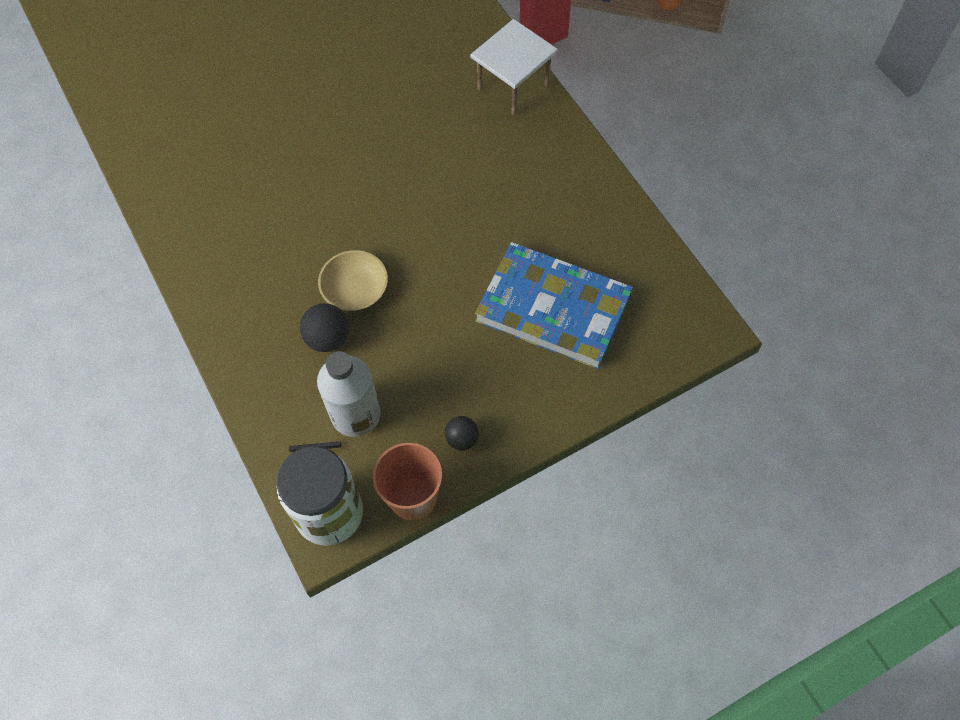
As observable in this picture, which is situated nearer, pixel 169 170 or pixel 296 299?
pixel 296 299

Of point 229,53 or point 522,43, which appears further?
point 229,53

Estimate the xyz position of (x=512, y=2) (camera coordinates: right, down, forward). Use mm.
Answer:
(87, -952, 2659)

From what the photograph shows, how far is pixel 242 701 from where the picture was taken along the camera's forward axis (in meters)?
1.90

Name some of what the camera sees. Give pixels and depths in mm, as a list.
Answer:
- bottle (349,394): 1164 mm
- ball (461,433): 1218 mm

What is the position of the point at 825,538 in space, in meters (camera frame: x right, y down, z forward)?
(0.698, 0.361, 2.016)

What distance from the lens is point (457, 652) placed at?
1933 mm

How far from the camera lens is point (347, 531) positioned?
46.50 inches

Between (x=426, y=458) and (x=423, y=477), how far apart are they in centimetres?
5.6

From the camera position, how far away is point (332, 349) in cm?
128.7

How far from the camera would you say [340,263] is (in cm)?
135.9

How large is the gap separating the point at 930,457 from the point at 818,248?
538mm

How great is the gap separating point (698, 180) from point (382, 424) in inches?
55.16

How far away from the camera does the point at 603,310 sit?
1309mm

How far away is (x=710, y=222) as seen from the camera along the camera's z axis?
234.7 cm

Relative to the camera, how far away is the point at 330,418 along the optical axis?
124.8 centimetres

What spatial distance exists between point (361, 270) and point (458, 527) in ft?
2.72

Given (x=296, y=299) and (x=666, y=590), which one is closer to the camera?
(x=296, y=299)
